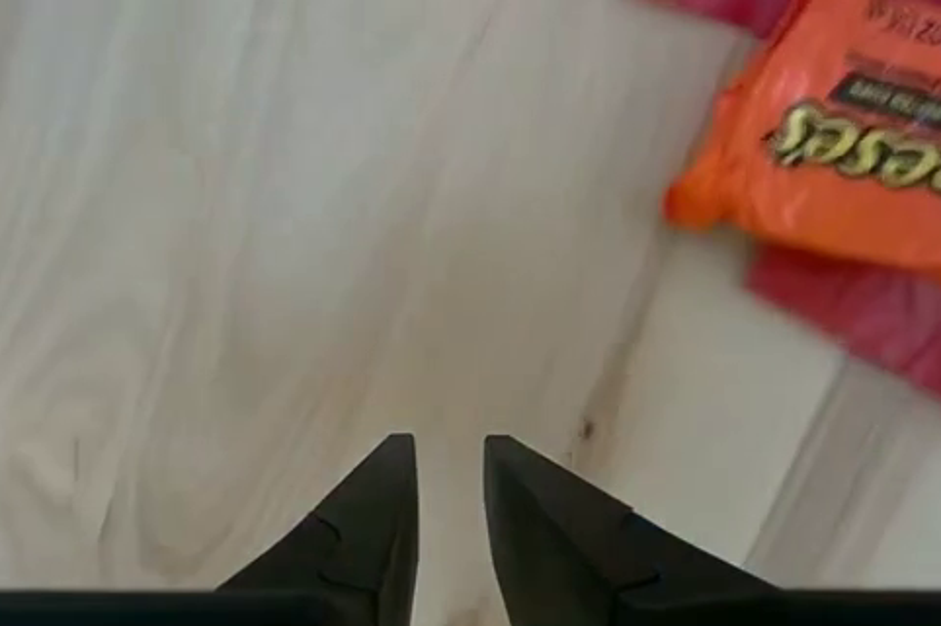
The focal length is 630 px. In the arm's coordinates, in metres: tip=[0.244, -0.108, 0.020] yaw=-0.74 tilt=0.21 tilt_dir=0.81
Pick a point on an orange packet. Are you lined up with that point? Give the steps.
Orange packet: at (873, 137)
Spot straight below the gripper: (436, 424)
Gap right in the picture ~ 0.077 m
Gap up in the picture ~ 0.058 m
Picture right, in the arm's axes = (cos(yaw), sin(yaw)) = (cos(-0.74), sin(-0.74)) = (0.738, -0.674)
Picture up, in the arm's axes = (-sin(yaw), cos(yaw)) = (0.674, 0.738)
Move = gap right * picture right + gap up * picture up = 0.077 * (0.738, -0.674) + 0.058 * (0.674, 0.738) = (0.096, -0.009) m
Goal = tip + move = (0.244, -0.108) + (0.096, -0.009) = (0.340, -0.117) m
Distance to move = sqrt(0.096**2 + (-0.009)**2) = 0.096 m
Lined up (within 0.02 m)? 0.096 >= 0.02, so no
